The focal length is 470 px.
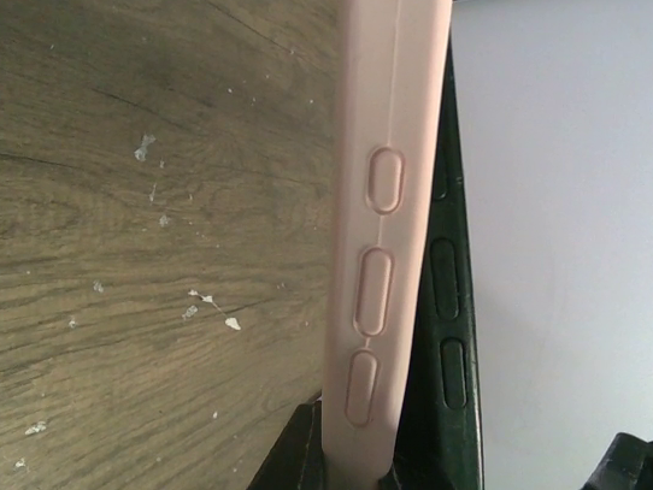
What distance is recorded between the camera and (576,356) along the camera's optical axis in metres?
0.697

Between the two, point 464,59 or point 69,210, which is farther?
point 464,59

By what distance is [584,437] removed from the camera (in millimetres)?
696

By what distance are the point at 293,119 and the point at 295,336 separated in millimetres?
213

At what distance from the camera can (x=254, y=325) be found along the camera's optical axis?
40.4 centimetres

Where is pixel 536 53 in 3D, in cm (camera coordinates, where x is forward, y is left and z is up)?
(70.0, -31.6, 28.8)

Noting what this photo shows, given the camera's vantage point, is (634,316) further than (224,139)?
Yes

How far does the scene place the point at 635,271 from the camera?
0.659 meters

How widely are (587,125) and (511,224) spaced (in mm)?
178

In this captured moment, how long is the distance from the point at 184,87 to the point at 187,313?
0.511 ft

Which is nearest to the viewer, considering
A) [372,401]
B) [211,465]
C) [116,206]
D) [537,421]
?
[372,401]

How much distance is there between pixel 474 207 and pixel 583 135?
18.8 centimetres

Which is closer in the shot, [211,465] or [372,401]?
[372,401]

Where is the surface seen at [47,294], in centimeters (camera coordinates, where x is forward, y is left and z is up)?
(23.8, 13.9, -2.5)

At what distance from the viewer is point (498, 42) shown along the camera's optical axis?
722 millimetres

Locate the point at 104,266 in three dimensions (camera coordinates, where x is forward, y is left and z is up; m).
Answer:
(0.269, 0.125, -0.012)

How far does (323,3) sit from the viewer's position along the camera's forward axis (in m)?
0.528

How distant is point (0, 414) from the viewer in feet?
0.713

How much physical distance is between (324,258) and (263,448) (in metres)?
0.209

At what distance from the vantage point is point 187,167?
331 millimetres

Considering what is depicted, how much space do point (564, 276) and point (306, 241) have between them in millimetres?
438

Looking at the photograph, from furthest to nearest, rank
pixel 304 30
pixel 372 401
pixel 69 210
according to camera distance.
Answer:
pixel 304 30 > pixel 69 210 > pixel 372 401

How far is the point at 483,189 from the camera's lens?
742 millimetres
